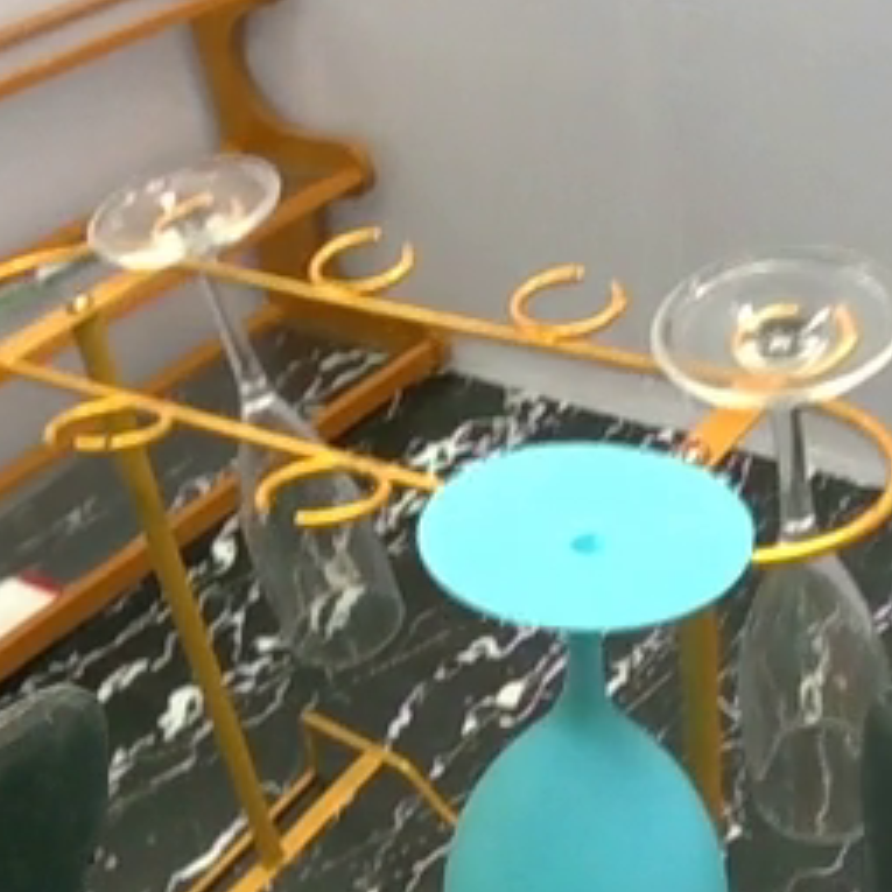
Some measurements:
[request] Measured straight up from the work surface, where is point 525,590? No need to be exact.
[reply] About 14 in.
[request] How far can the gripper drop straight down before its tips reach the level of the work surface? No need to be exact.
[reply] About 17 in.
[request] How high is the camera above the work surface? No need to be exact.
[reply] About 21 in.
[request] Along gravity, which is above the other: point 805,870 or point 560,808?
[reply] Point 560,808.
